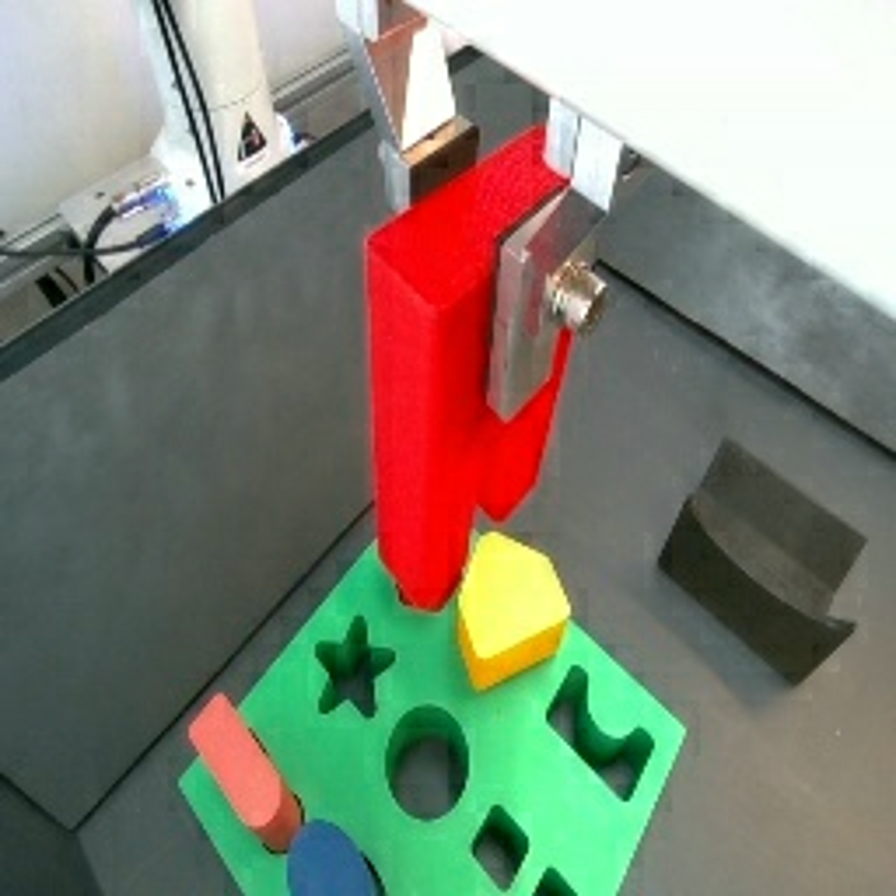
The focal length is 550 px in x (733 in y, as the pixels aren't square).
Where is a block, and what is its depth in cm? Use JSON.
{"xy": [516, 607], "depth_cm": 33.7}
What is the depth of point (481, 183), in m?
0.138
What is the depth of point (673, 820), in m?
0.369
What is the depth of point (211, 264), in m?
0.411
